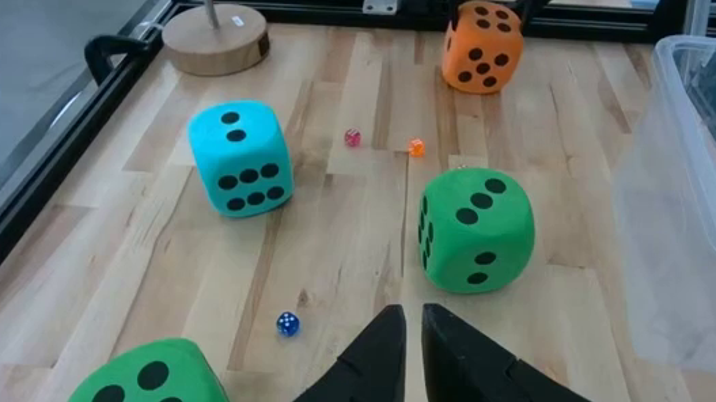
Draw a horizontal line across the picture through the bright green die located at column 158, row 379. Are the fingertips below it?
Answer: No.
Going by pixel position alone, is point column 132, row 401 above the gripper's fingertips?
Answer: No.
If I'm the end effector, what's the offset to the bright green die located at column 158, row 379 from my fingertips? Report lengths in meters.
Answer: Left: 0.134 metres, then down: 0.103 metres, then forward: 0.110 metres.
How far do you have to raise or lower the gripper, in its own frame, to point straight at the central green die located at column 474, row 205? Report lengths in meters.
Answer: Down: 0.034 metres.
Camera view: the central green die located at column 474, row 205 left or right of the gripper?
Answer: Right.
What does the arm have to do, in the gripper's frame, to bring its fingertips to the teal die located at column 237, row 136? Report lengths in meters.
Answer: Left: 0.133 metres, then up: 0.011 metres, then forward: 0.298 metres.
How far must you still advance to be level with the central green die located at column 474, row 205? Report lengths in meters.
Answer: ~0.231 metres.
